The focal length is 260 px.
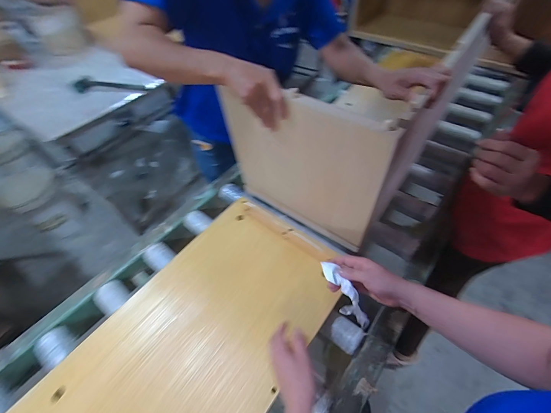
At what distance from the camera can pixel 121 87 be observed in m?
1.169

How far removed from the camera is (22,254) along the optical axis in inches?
61.32

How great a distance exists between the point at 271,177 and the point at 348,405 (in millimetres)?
509

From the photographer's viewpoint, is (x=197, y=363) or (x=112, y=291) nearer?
(x=197, y=363)

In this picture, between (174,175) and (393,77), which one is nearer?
(393,77)

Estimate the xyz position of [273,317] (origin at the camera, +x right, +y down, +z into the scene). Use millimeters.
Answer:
(-5, 272, 637)

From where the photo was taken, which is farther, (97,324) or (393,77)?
(97,324)

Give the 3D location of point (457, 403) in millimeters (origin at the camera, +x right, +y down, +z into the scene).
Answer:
(731, 793, 1048)

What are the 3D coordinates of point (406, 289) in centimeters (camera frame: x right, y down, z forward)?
(21.9, 14.0, 43.8)

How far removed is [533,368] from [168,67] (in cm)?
75.2

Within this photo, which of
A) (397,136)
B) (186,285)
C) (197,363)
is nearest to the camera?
(397,136)

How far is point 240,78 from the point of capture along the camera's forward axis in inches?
18.51

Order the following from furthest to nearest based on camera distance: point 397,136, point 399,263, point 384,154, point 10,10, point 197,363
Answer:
1. point 10,10
2. point 399,263
3. point 197,363
4. point 384,154
5. point 397,136

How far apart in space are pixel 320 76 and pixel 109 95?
79.51 inches

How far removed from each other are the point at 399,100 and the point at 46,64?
1.621m

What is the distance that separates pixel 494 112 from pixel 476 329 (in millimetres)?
1080

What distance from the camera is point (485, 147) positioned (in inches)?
15.71

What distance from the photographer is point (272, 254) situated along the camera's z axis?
2.247 feet

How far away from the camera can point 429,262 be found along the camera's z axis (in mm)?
669

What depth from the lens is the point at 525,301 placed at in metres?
1.266

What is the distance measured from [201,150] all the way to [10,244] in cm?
144.6

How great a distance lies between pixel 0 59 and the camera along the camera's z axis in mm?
1314

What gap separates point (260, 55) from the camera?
643 millimetres
